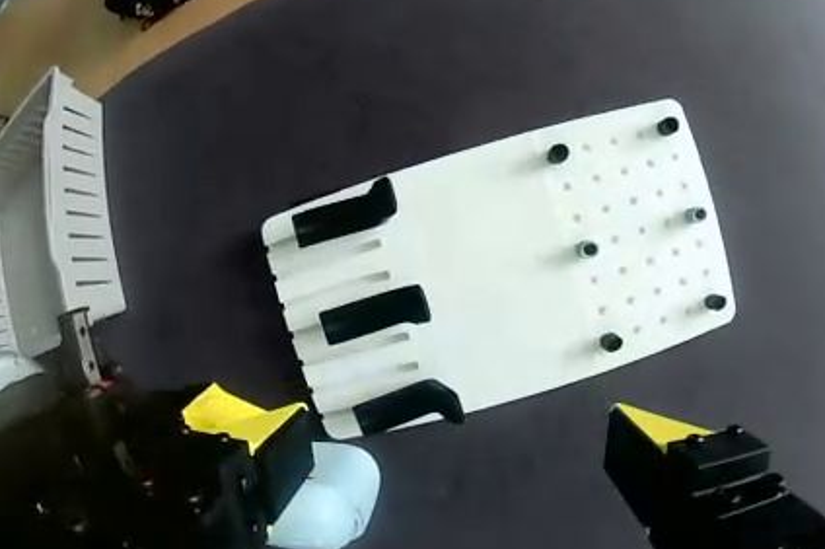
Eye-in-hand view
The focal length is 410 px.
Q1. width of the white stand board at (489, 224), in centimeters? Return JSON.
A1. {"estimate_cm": 15.9}

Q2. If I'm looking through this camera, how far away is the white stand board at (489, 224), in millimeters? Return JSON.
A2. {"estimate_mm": 248}

